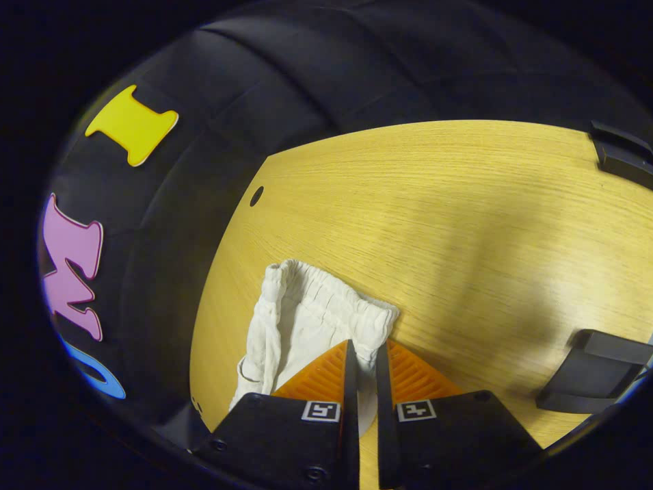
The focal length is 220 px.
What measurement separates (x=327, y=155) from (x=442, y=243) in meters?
0.234

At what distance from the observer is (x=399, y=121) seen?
493mm

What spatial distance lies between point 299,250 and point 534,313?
22.2cm

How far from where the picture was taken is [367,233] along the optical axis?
176 mm

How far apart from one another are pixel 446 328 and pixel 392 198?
0.389ft

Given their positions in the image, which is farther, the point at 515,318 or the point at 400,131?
the point at 400,131

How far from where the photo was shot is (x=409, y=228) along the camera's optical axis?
14.6cm

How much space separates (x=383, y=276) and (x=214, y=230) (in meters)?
0.535

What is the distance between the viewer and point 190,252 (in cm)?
50.8

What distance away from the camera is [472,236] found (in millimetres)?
109

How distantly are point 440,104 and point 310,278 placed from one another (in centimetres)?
60.1

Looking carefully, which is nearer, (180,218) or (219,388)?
(219,388)

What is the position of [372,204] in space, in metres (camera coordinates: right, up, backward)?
(0.039, 0.040, -0.184)

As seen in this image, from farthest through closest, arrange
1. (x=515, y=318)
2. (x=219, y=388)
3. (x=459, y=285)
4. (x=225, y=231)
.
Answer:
(x=225, y=231) → (x=219, y=388) → (x=459, y=285) → (x=515, y=318)

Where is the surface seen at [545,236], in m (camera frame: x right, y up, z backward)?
(0.115, 0.007, -0.073)

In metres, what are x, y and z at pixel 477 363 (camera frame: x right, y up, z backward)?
(0.076, -0.072, -0.079)

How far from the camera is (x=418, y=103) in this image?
436mm

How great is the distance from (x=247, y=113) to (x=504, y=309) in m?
0.686

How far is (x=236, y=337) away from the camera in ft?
0.986

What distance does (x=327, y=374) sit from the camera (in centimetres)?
9.5

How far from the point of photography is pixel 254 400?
0.213 ft

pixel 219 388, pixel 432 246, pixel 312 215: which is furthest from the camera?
pixel 219 388

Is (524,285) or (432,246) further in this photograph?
(432,246)
